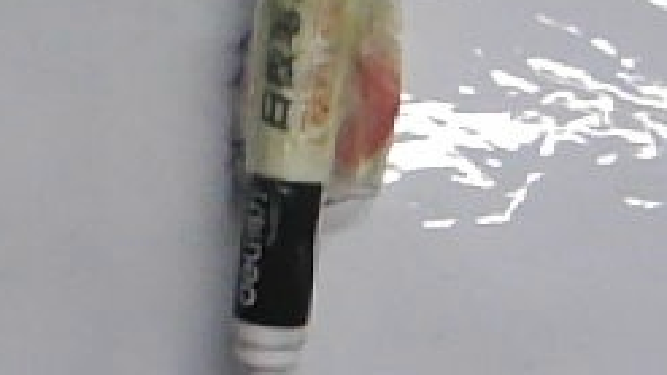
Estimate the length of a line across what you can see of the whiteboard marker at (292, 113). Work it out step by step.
Physical size ≈ 1.6 cm
Opposite edges: (247, 106), (341, 121)
Size in pixels = √((341 − 247)² + (121 − 106)²) = 95 px
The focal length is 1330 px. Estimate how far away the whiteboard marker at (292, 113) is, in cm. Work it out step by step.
Depth = focal length × physical size / size in pixels = 1330 × 1.6 / 95 = 22.4 cm
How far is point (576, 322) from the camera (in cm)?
26.7
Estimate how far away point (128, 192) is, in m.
0.254
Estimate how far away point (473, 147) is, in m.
0.257
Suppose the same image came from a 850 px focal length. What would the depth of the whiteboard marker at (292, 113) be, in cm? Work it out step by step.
Depth = focal length × physical size / size in pixels = 850 × 1.6 / 95 = 14.3 cm
